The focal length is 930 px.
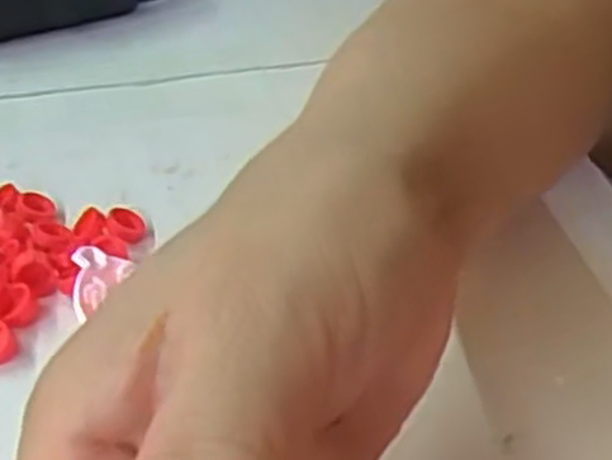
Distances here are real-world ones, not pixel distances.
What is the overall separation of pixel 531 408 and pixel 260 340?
12.8 centimetres

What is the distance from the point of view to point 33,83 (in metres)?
0.380

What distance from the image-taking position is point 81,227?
29.4cm

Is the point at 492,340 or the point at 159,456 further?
the point at 492,340

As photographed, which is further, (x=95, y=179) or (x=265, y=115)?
(x=265, y=115)

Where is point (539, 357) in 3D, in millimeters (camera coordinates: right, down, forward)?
(63, 34, 253)

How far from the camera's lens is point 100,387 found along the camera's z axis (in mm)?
146

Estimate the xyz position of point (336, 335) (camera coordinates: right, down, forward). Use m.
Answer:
(0.005, 0.016, 0.143)

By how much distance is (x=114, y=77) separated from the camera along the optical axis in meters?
0.382

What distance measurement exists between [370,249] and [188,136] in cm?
21.0

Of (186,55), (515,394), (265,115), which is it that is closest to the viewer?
(515,394)

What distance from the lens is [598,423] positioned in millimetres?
240

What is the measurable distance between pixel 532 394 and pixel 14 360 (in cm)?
14.0

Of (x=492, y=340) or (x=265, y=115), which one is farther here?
(x=265, y=115)

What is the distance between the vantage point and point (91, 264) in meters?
0.262

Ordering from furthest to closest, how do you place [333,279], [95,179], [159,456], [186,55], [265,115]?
[186,55] > [265,115] > [95,179] > [333,279] > [159,456]

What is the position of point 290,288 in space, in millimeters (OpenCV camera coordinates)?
(-2, 9, 142)

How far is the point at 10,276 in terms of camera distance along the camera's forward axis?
0.268 metres

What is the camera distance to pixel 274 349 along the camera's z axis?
0.134 m

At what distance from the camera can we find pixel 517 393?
243mm

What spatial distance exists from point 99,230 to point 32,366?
0.054 meters

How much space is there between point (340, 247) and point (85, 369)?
0.152ft

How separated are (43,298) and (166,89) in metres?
0.130
